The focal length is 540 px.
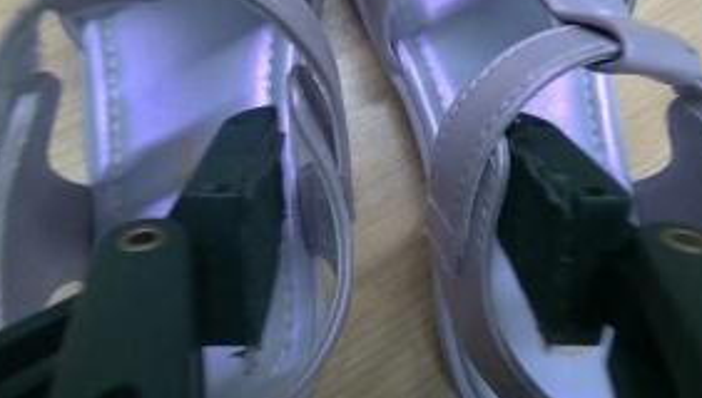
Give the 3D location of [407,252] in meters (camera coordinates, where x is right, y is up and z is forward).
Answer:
(0.015, -0.014, 0.145)

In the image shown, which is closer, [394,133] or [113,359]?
[113,359]

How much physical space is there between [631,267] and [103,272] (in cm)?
6.9

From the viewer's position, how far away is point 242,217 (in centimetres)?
7.8

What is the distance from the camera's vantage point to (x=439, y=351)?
0.142 meters

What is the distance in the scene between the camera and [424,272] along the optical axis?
14.5cm

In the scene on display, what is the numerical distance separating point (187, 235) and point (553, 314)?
55 millimetres

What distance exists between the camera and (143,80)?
4.65 inches

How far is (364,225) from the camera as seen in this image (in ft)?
0.477

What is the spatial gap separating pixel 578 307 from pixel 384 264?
0.222ft

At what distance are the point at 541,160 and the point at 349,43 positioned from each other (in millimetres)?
82

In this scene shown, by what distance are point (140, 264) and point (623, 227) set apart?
2.59 inches

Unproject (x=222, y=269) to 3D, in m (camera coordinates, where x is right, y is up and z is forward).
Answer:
(-0.019, -0.010, 0.079)

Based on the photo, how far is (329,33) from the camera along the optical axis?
6.02 inches

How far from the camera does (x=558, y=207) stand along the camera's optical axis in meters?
0.078

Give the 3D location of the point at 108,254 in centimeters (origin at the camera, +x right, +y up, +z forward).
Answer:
(-3.2, -0.7, 7.1)

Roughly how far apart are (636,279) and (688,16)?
13.0cm

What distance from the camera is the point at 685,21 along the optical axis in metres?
0.161

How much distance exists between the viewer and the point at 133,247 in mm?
73
